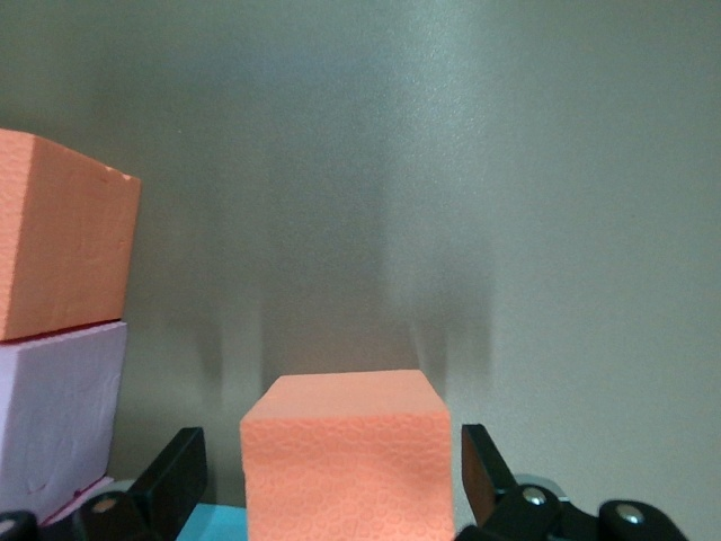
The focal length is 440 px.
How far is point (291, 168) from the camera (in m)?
0.184
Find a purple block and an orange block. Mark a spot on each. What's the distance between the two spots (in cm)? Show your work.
Purple block: pixel (61, 378), depth ≈ 14.3 cm
Orange block: pixel (346, 451), depth ≈ 12.4 cm
Offset across the image ≈ 9.7 cm
Depth offset = 14.3 − 12.4 = 1.9 cm
Straight-line distance = √(offset across the image² + depth offset²) = √(9.7² + 1.9²) = 9.9 cm
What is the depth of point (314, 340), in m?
0.183
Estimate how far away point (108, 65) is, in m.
0.184
